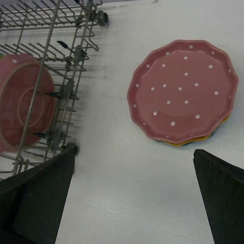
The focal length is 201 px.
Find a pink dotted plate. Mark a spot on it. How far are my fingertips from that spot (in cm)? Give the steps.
Where the fingertips would meet: pixel (132, 154), depth ≈ 14.9 cm
Pink dotted plate: pixel (183, 89), depth ≈ 35.1 cm
Ahead = object depth − fingertip depth = 35.1 − 14.9 = 20.2 cm
Right of the fingertips ≈ 8.5 cm
Down from the fingertips ≈ -8.3 cm
Straight-line distance = √(ahead² + right² + down²) = √(20.2² + 8.5² + (-8.3)²) = 23.4 cm
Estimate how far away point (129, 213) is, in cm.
39.4
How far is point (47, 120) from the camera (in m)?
0.451
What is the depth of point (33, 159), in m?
0.501
